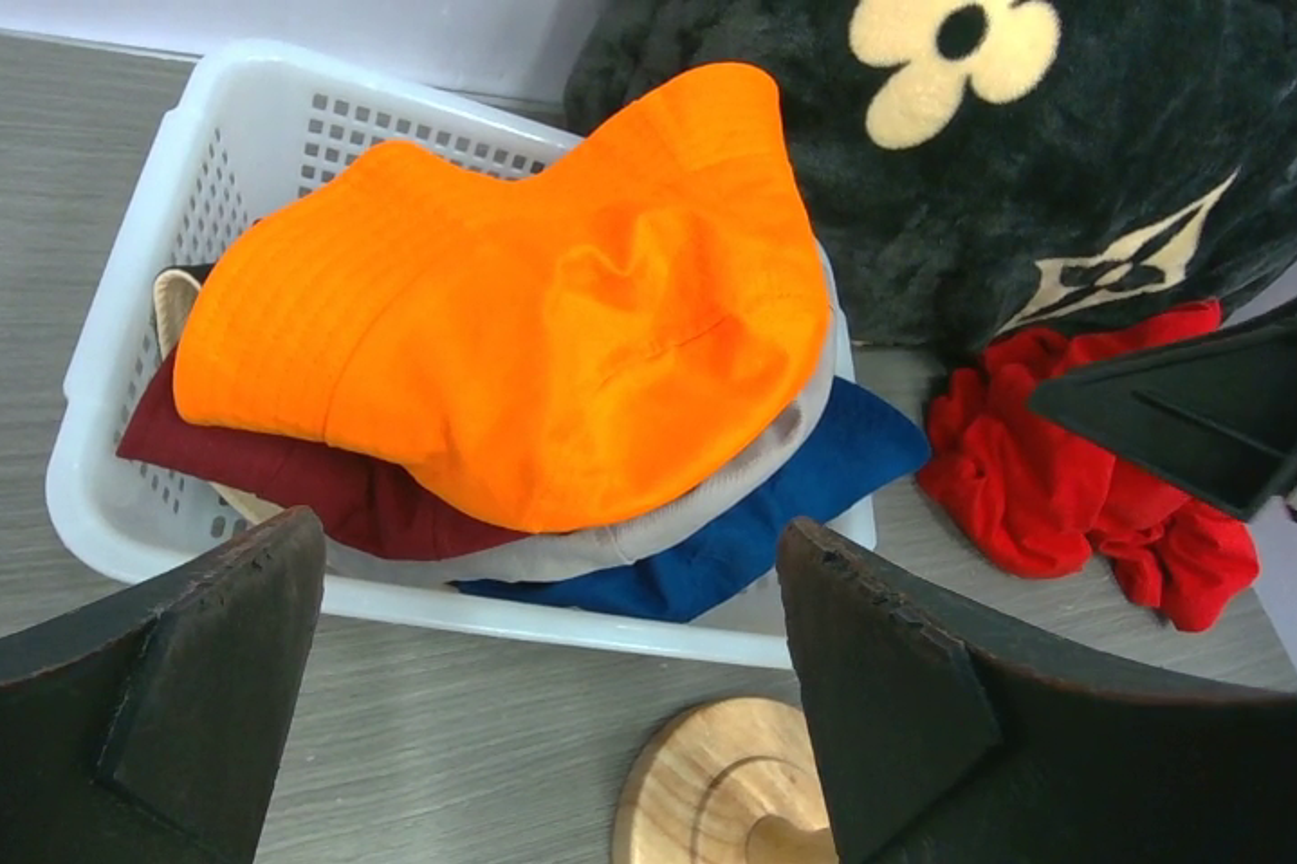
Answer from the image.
The orange hat at (540, 334): how long? No need to be exact. Say it as you would aloud.
=> Twenty-four centimetres
Where along the depth axis is the white basket at (280, 112), counting from the camera? No need to be exact. Say it as you would aloud.
=> Thirty-eight centimetres
distance from the wooden stand at (720, 807) to the white basket at (280, 112)? No need to be exact. Say it as you would aloud.
=> Forty centimetres
